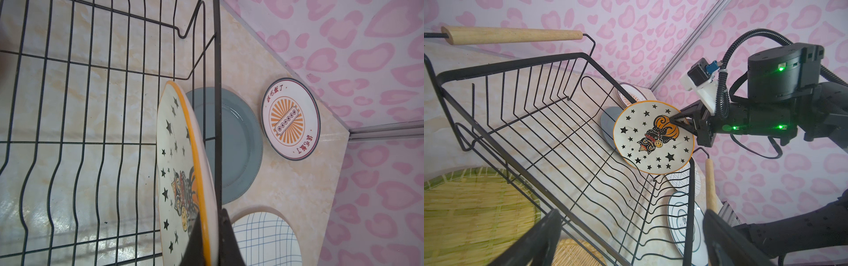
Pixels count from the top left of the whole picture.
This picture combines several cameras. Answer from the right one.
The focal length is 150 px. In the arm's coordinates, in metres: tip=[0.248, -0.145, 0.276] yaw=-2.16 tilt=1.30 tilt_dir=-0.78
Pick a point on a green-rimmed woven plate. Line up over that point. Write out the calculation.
Green-rimmed woven plate: pixel (470, 207)
Going straight down, the gripper lands at: (540, 264)
Offset right in the image ≈ -0.129 m
Offset up in the image ≈ 0.059 m
Image right, in the arm's axes = (cos(yaw), sin(yaw)) = (cos(-2.16), sin(-2.16)) = (-0.556, -0.831)
Image up, in the arm's axes = (-sin(yaw), cos(yaw)) = (0.831, -0.556)
Move = offset right × image right + offset up × image up = -0.129 × (-0.556, -0.831) + 0.059 × (0.831, -0.556) = (0.121, 0.074) m
New position = tip + move = (0.248, -0.145) + (0.121, 0.074) = (0.369, -0.071) m
Length of the move = √(0.121² + 0.074²) = 0.142 m
Lined up before moving (within 0.02 m)? 0.142 ≥ 0.02, so no
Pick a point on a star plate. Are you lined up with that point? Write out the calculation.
Star plate: pixel (653, 138)
Going straight down, the gripper lands at: (540, 264)
Offset right in the image ≈ 0.170 m
Offset up in the image ≈ 0.250 m
Image right, in the arm's axes = (cos(yaw), sin(yaw)) = (cos(-2.16), sin(-2.16)) = (-0.556, -0.831)
Image up, in the arm's axes = (-sin(yaw), cos(yaw)) = (0.831, -0.556)
Move = offset right × image right + offset up × image up = 0.170 × (-0.556, -0.831) + 0.250 × (0.831, -0.556) = (0.113, -0.280) m
New position = tip + move = (0.248, -0.145) + (0.113, -0.280) = (0.361, -0.425) m
Length of the move = √(0.113² + (-0.280)²) = 0.302 m
Lined up (within 0.02 m)? 0.302 ≥ 0.02, so no
